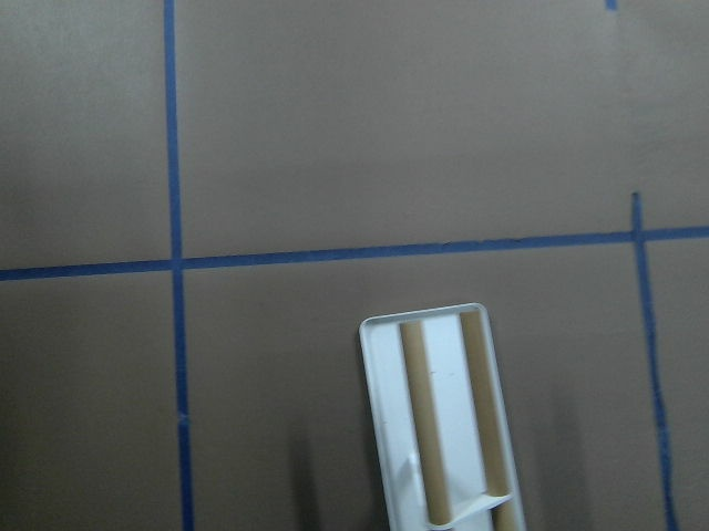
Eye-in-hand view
Operator: Is pixel (x=48, y=298) less than 1000 mm away from where the picture was taken?
1: Yes
2: No
Robot: 1
Operator: How far does pixel (x=29, y=75) lie from the point of view of this shot?
1: 483 mm
2: 171 mm
3: 287 mm
4: 811 mm
Robot: 1
Operator: If I'm looking through this camera, how far away is pixel (x=653, y=224)?
1: 236 mm
2: 441 mm
3: 1548 mm
4: 827 mm
Robot: 2
